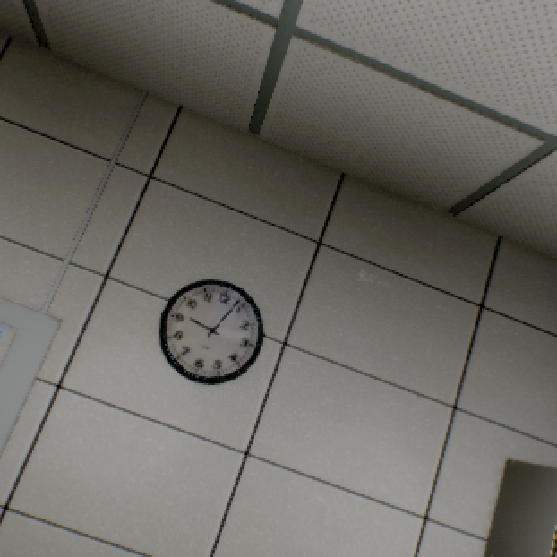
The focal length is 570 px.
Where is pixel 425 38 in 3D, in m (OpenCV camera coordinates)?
(0.44, -0.72, 1.74)

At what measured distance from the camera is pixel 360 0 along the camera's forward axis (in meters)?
1.69

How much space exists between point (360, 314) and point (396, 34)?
122 centimetres

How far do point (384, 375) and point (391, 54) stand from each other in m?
1.34

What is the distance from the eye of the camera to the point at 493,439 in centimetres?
258

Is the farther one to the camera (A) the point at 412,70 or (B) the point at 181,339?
(B) the point at 181,339

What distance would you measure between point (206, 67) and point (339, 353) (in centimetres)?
132

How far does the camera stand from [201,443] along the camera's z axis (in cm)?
234

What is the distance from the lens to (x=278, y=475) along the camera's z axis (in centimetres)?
237

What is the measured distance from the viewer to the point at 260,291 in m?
2.52

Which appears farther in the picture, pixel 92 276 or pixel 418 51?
pixel 92 276

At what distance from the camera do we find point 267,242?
2.57m

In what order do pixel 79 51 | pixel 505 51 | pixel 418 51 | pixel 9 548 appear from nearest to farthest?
pixel 505 51
pixel 418 51
pixel 9 548
pixel 79 51

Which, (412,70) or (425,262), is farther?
(425,262)

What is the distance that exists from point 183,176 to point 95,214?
1.38 feet

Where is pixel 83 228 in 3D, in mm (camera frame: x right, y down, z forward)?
(-837, -213, 2420)

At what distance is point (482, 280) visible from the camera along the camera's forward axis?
2726mm

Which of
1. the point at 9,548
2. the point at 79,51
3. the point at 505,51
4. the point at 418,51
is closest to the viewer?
the point at 505,51

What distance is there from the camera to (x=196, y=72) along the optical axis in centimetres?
233

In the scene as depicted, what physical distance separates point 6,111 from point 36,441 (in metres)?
1.42

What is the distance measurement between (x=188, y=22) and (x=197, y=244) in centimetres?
90

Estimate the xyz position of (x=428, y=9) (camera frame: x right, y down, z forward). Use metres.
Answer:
(0.42, -0.76, 1.64)

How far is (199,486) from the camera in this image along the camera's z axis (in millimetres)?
2309
